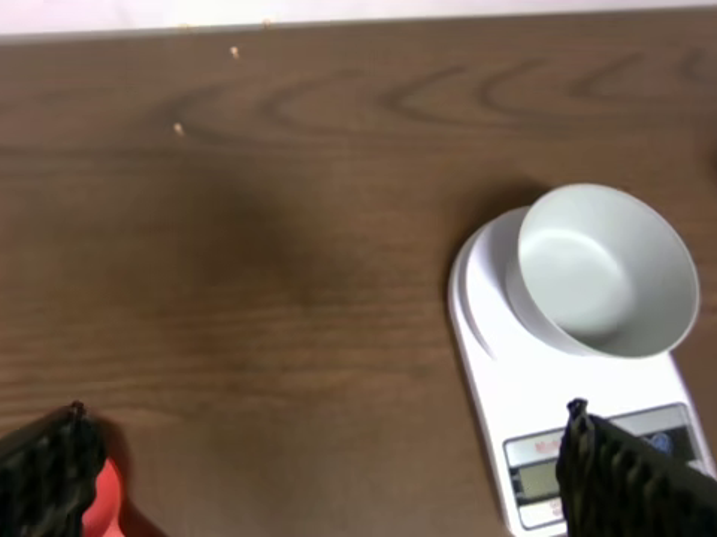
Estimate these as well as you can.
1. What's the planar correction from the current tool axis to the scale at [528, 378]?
13.3 centimeters to the right / 14.0 centimeters down.
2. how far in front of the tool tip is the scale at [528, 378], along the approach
19.3 centimeters.
